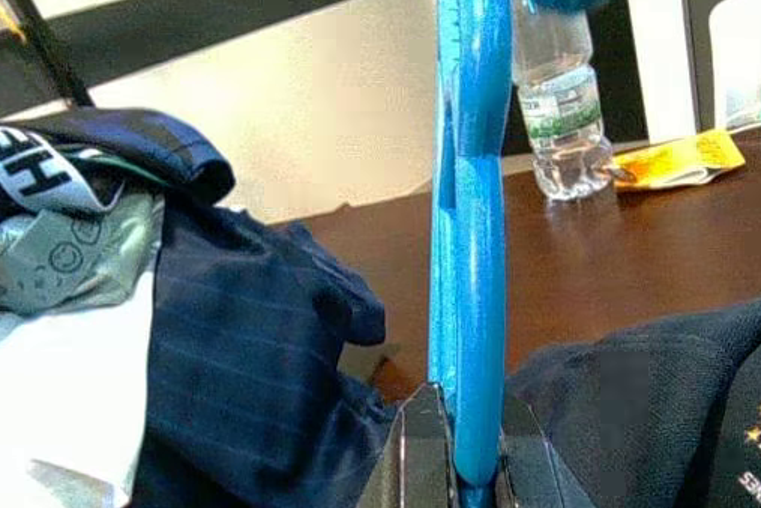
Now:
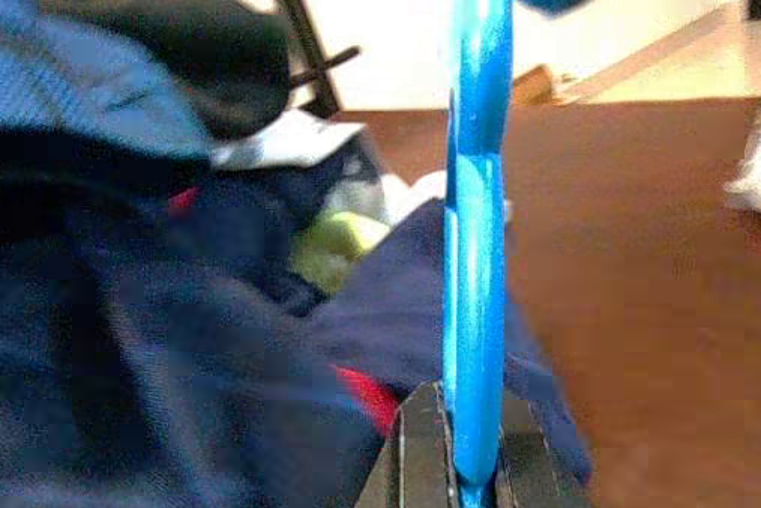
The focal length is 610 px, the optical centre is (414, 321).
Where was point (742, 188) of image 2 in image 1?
hidden
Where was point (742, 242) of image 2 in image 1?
hidden
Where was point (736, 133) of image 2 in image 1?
hidden
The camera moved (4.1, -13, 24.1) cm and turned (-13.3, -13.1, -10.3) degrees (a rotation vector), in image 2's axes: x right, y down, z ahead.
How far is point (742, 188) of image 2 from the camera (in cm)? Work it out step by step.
Same point in image 1: hidden, so can't triangulate
Depth ≈ 36.2 cm
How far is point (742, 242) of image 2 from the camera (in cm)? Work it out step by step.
Same point in image 1: hidden, so can't triangulate
Depth ≈ 33.7 cm
